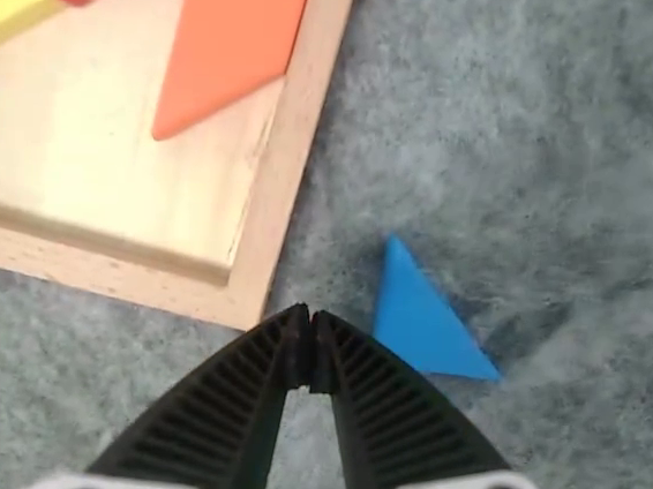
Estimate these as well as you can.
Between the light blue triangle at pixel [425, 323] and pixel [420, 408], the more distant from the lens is the light blue triangle at pixel [425, 323].
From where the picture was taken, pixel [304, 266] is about 136 millimetres away.
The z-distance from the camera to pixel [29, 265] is 124 millimetres.
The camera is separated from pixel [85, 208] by 130 millimetres.
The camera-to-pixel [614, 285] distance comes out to 137 millimetres.
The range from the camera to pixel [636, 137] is 131 millimetres.
